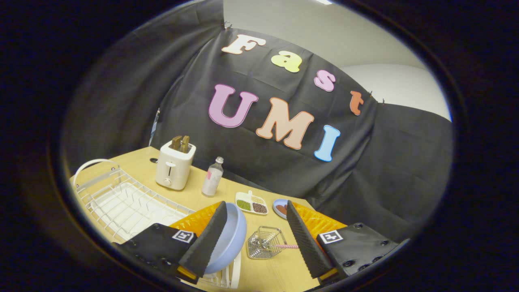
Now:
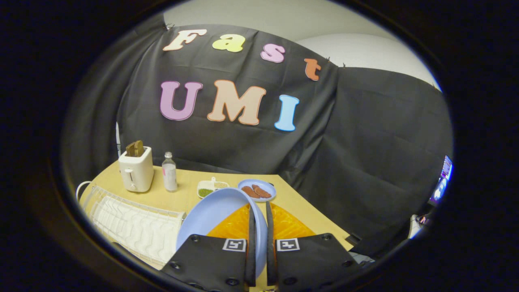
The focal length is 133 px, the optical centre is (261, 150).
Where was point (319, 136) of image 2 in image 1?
[350, 170]
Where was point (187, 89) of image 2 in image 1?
[242, 98]
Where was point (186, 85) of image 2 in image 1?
[242, 94]
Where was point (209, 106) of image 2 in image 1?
[260, 121]
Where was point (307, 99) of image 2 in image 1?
[347, 133]
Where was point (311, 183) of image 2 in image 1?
[331, 212]
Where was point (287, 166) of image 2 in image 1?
[315, 193]
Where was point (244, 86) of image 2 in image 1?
[296, 109]
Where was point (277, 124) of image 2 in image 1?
[317, 153]
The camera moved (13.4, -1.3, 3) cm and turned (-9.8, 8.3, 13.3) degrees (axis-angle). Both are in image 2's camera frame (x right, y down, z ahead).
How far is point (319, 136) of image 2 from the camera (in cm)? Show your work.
Same point in image 1: (350, 170)
Lens distortion: too large to triangulate
Estimated depth ≈ 105.2 cm
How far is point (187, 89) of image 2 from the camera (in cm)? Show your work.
Same point in image 1: (242, 98)
Lens distortion: too large to triangulate
Estimated depth ≈ 64.4 cm
